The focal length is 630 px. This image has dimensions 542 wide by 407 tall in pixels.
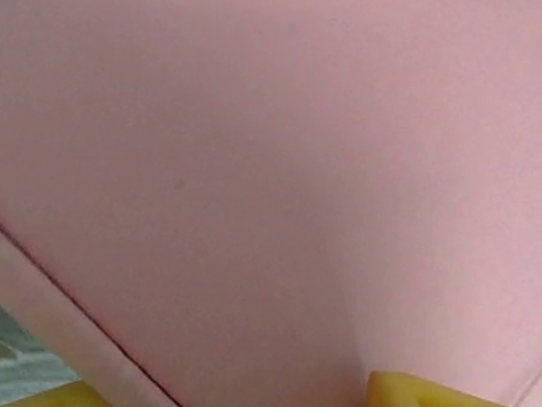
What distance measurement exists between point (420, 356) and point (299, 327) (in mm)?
25

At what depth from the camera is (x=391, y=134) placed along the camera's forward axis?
10.0cm

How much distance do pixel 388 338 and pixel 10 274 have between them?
0.059m

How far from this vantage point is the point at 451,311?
110mm

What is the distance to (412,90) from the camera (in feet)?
0.333

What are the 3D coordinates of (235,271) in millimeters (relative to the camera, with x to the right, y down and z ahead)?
(-5, 10, 90)

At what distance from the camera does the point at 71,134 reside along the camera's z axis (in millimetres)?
80

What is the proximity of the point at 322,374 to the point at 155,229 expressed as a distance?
0.035 metres

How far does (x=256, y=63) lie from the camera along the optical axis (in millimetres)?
90

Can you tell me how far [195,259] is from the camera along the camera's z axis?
8.7cm

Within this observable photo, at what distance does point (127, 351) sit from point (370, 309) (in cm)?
3.9

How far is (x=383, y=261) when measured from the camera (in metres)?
0.102

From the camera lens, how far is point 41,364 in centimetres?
11.4

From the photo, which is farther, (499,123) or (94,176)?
(499,123)

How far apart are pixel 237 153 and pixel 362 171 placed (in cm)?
2.1

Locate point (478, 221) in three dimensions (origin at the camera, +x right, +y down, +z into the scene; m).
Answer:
(0.035, 0.003, 0.111)

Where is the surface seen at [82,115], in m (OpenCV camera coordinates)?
(-0.025, -0.012, 0.080)

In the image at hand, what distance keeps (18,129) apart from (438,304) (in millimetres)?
72

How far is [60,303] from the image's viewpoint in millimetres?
80

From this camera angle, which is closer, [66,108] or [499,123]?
[66,108]
